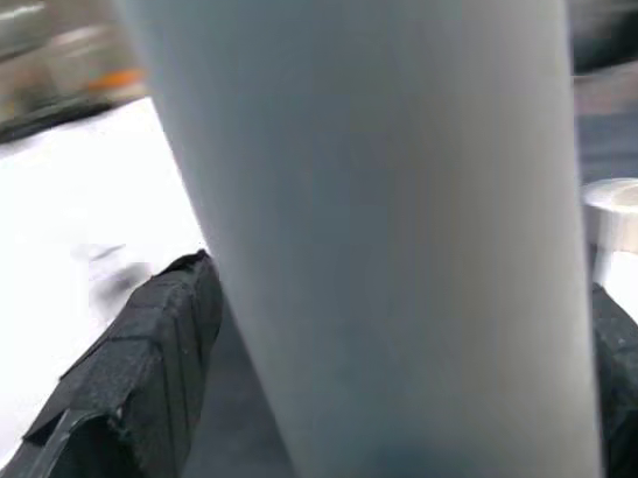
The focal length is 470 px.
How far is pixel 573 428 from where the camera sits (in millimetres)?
66

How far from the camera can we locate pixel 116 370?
0.065 m

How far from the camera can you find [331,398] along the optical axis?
0.203 feet

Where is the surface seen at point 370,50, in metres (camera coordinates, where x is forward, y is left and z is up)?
(0.048, -0.005, 0.019)

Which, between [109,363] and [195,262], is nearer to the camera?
[109,363]

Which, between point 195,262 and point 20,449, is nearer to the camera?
point 20,449

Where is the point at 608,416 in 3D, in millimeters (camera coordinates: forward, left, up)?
(67, -40, -25)

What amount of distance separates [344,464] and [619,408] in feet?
0.125

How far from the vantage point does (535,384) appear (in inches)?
2.42

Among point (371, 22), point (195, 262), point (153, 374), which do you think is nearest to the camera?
point (371, 22)

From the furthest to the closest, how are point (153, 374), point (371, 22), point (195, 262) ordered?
point (195, 262) > point (153, 374) > point (371, 22)

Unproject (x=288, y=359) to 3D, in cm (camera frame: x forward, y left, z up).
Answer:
(6.3, 0.4, -1.6)

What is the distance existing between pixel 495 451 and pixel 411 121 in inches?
1.69

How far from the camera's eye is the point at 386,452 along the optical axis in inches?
2.46

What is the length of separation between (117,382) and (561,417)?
6.0cm

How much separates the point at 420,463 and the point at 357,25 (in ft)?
0.176

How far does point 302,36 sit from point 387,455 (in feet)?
0.172

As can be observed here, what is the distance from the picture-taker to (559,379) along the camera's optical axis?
64 millimetres

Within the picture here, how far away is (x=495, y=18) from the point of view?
55 mm

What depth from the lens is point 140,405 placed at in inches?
2.52

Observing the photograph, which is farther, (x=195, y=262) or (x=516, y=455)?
(x=195, y=262)

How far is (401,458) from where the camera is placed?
0.204 feet
